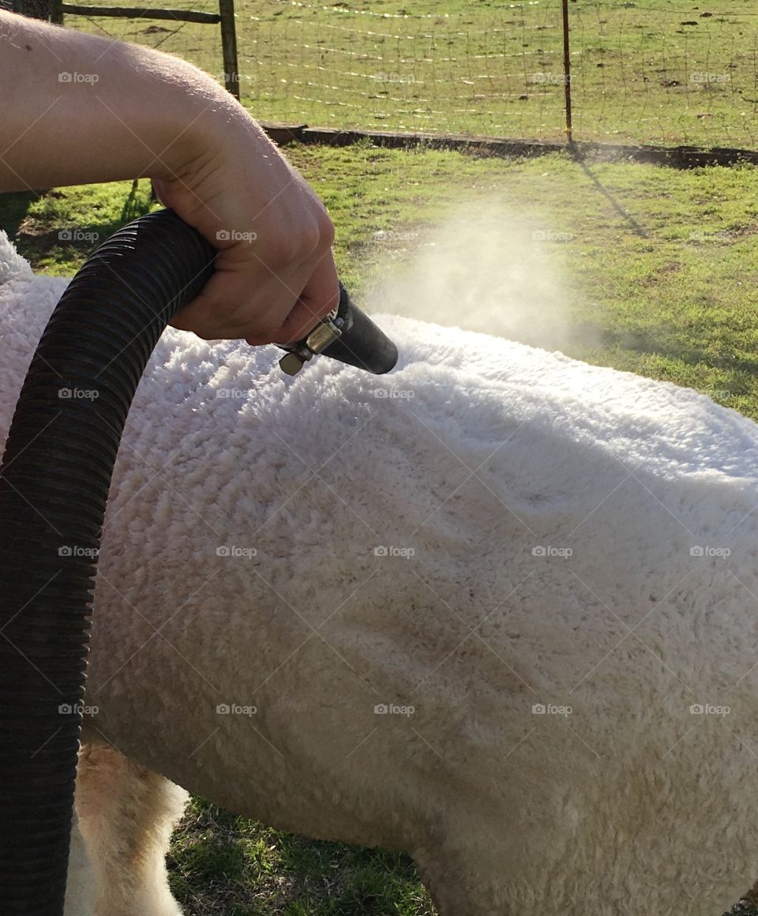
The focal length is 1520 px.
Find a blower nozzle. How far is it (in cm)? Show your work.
Pixel: (343, 341)
Opposite edges: (279, 345), (389, 339)
Size in the image = √((389 − 279)² + (345 − 339)²) = 110 px
Actual size ≈ 5.5 cm
Distance = focal length × actual size / size in the image = 1520 × 5.5 / 110 = 76.0 cm
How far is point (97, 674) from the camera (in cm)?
82.0
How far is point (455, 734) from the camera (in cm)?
75.8
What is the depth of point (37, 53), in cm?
59.8
